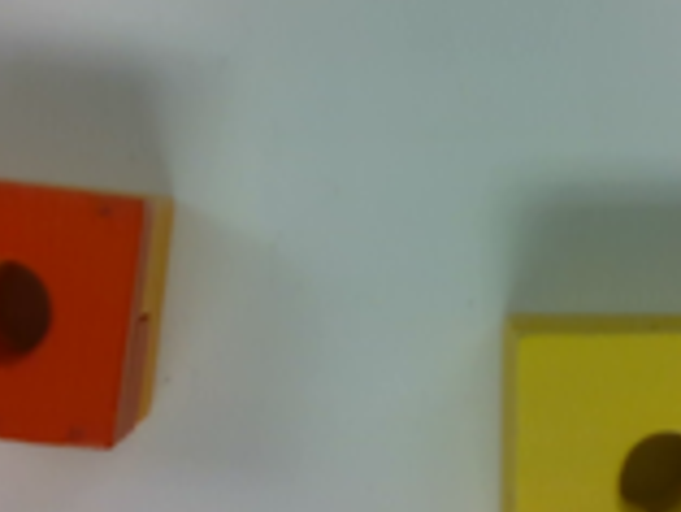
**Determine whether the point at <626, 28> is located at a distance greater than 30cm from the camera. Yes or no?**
No

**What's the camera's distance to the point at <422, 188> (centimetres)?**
About 24.1cm.

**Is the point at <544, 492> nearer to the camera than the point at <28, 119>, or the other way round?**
It's the point at <544, 492>.

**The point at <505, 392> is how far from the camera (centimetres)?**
23.5cm from the camera.

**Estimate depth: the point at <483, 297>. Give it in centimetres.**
About 24.2cm.

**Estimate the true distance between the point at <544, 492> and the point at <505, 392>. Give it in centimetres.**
roughly 2.7cm

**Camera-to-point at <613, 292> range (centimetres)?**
I'd estimate 24.1cm.

